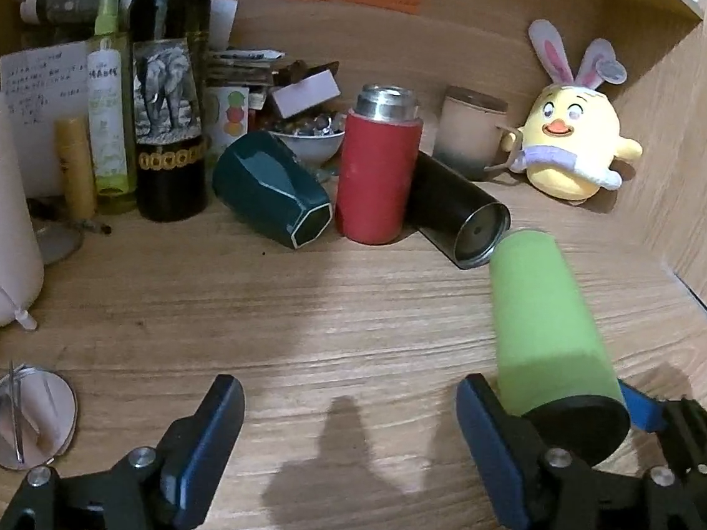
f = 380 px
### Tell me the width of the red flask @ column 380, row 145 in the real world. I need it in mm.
56 mm

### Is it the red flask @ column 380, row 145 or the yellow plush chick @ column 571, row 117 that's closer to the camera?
The red flask

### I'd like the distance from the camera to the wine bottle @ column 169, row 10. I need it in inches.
8.3 in

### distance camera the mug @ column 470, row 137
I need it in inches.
18.0 in

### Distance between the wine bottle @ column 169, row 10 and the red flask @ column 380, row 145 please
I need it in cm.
20.1 cm

